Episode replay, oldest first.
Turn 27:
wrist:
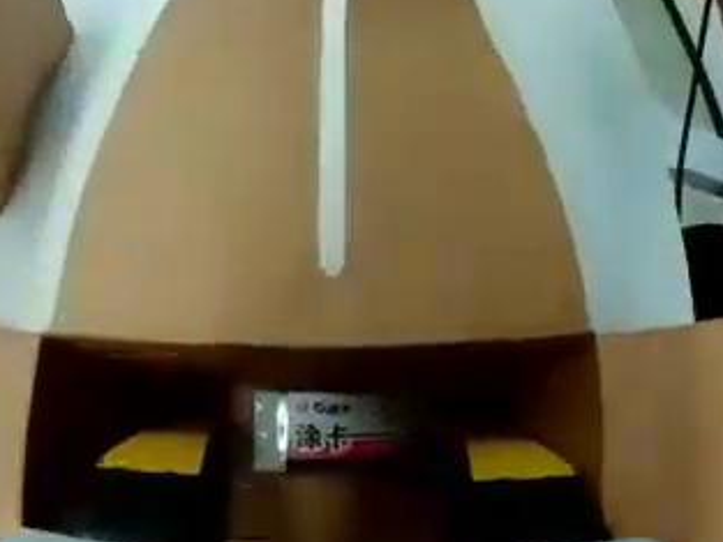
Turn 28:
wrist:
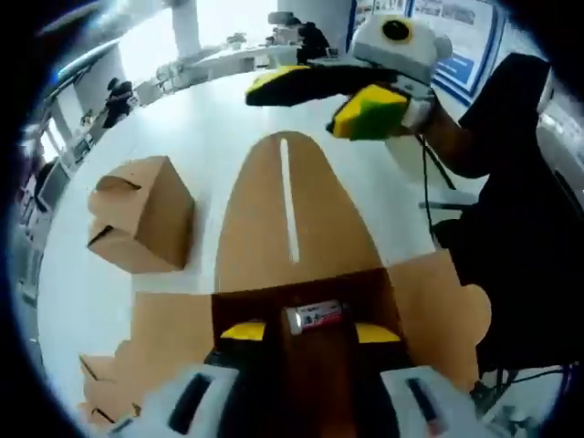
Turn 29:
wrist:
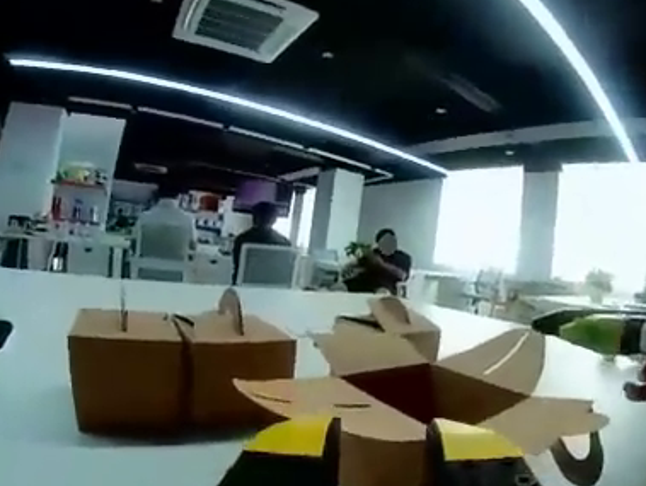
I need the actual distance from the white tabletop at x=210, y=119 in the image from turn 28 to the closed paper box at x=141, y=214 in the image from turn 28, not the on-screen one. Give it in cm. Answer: 33.7 centimetres
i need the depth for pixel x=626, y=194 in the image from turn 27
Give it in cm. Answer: 19.8 centimetres
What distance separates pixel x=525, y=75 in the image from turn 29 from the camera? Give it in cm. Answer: 261.2 centimetres
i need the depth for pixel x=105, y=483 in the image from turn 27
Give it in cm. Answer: 8.0 centimetres
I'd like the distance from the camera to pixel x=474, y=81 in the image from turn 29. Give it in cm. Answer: 294.7 centimetres
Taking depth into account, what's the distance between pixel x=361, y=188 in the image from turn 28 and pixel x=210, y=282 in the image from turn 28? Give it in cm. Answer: 20.7 centimetres
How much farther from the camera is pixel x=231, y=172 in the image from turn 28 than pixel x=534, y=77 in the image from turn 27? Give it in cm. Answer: 3.5 centimetres
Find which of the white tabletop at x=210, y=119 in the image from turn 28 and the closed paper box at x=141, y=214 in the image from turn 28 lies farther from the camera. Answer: The white tabletop
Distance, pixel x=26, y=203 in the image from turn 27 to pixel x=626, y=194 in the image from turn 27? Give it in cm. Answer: 25.1 centimetres
